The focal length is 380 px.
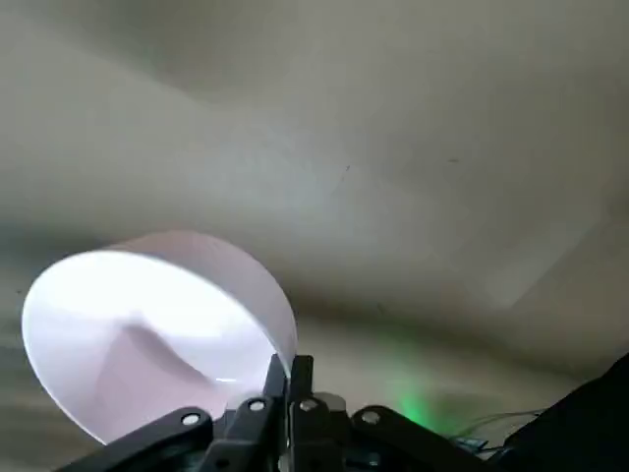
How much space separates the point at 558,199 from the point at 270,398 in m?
0.417

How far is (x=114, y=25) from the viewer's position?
0.848 feet

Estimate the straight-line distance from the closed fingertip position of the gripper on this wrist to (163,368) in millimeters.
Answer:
83

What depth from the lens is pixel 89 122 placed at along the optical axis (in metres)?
0.294

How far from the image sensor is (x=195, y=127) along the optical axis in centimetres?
30.9

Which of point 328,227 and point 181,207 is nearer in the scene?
point 181,207

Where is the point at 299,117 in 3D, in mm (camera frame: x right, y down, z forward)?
(-14, -100, 316)

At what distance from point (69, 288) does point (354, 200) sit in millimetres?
267

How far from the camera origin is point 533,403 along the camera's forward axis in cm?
69.9

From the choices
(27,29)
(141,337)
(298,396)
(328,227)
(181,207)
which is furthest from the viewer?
(328,227)

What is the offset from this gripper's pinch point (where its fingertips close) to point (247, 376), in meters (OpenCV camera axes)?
(-0.028, 0.018, 0.045)

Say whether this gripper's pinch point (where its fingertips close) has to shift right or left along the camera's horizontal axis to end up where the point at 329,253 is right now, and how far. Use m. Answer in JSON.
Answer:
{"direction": "right", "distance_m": 0.024}

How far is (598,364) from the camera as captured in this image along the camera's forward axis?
2.105ft

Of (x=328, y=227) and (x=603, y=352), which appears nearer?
(x=328, y=227)

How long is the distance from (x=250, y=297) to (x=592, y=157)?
1.336ft

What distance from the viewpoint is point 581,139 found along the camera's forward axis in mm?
370

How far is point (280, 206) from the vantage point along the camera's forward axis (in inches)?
14.40

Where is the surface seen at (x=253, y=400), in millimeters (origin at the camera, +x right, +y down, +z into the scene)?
(-18, 47, 109)

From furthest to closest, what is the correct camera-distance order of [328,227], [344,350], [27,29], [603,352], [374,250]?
[603,352] → [344,350] → [374,250] → [328,227] → [27,29]

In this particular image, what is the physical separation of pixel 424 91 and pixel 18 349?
0.505 meters

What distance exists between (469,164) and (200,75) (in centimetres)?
25.6

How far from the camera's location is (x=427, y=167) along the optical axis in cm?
36.4

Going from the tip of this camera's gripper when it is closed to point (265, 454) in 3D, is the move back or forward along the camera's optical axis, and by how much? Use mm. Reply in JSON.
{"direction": "back", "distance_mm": 58}

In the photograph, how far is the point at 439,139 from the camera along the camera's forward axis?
34.7 centimetres

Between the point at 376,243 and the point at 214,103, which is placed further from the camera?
the point at 376,243

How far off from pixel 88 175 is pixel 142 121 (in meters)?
0.070

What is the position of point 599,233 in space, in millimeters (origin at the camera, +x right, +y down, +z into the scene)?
(339, -5, 452)
